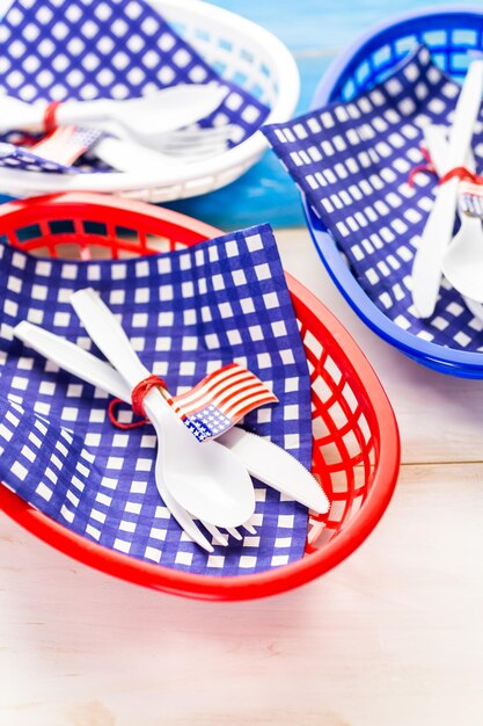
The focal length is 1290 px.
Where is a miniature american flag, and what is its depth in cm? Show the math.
Location: (221, 400)
Edges: (182, 418), (263, 383)
Size in pixels = sqrt((263 - 182)**2 + (418 - 383)**2) = 88 px
True size ~ 4.1 cm
Depth = focal length * true size / size in pixels = 1290 * 4.1 / 88 = 60.1 cm
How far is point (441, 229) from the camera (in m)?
0.668
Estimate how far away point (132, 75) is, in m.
0.761
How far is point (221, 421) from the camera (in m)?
0.589
